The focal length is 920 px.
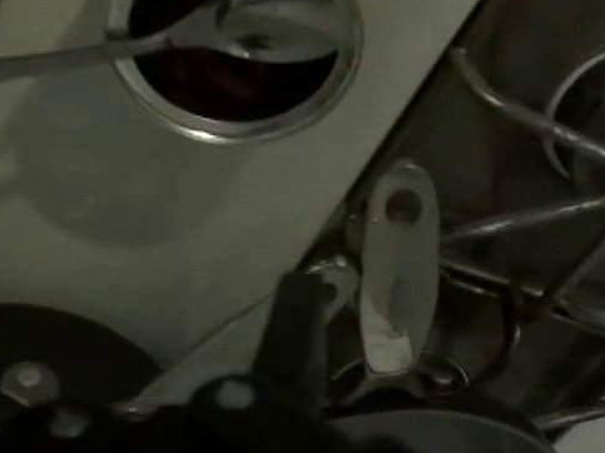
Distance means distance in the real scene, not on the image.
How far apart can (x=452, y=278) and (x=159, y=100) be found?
206mm

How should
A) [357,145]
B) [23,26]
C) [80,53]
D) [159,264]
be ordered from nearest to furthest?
1. [80,53]
2. [23,26]
3. [357,145]
4. [159,264]

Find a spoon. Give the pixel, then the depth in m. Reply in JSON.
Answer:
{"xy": [297, 31], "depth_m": 0.310}

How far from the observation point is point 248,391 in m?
0.117

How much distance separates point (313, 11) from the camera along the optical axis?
30.3 centimetres

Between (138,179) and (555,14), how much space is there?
198 mm

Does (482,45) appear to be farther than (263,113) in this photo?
Yes

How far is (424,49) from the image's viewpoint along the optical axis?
0.381m

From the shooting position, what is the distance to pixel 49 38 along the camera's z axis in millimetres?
374

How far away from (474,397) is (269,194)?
5.92 inches

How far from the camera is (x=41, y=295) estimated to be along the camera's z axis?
1.535ft

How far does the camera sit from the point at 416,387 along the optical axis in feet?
1.733

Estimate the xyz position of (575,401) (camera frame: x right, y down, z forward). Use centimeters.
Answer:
(16.5, 10.6, 54.2)

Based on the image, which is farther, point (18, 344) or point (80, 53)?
point (18, 344)

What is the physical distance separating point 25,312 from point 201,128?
7.17 inches

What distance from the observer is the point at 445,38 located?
37.8cm

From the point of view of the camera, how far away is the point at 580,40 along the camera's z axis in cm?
39.7

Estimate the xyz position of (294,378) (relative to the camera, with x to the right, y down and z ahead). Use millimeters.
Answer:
(-1, 21, 127)
